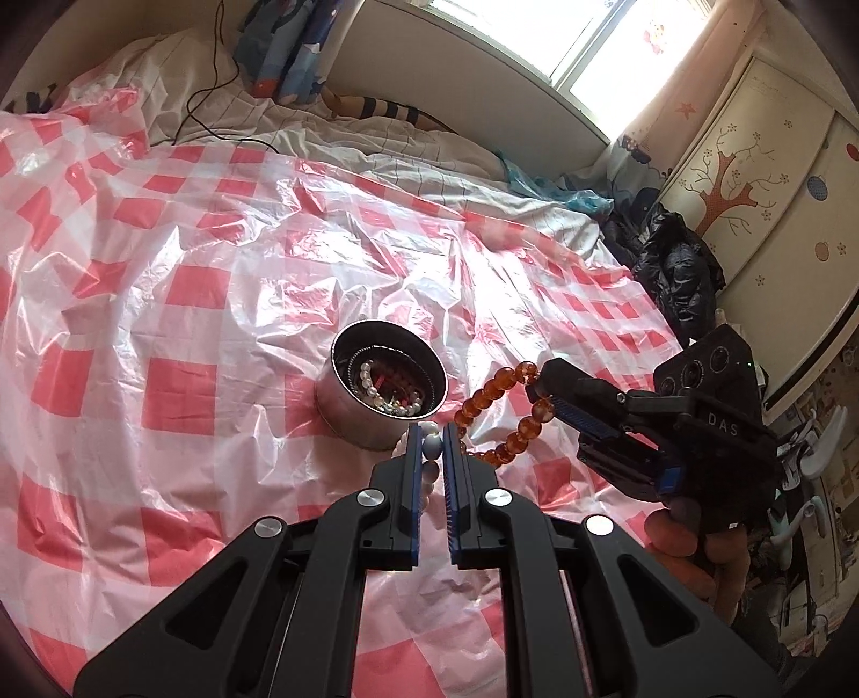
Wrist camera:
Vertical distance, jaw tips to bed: 0.117 m.
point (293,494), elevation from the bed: 0.000 m.
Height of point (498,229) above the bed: 0.022 m.
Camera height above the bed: 0.224 m.
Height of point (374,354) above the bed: 0.018 m.
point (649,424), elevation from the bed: 0.165 m.
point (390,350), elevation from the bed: 0.018 m.
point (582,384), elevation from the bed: 0.153 m.
